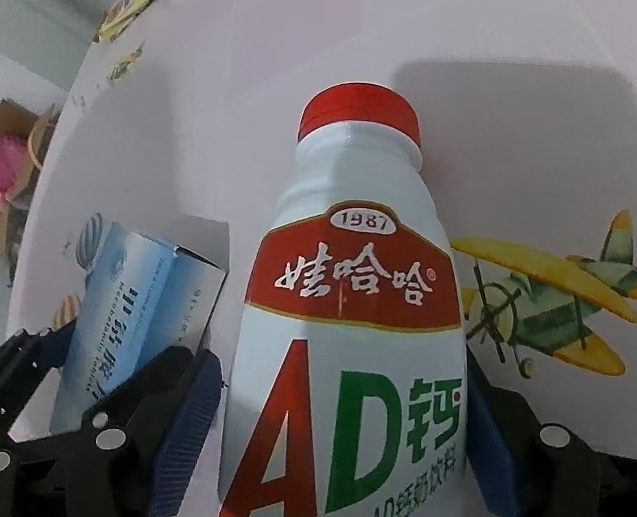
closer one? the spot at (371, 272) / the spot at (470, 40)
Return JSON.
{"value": "spot at (371, 272)"}

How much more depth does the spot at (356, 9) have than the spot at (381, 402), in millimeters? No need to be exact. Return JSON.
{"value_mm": 116}

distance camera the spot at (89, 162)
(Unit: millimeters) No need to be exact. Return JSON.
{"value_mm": 332}

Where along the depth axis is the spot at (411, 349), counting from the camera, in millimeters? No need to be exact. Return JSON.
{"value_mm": 88}

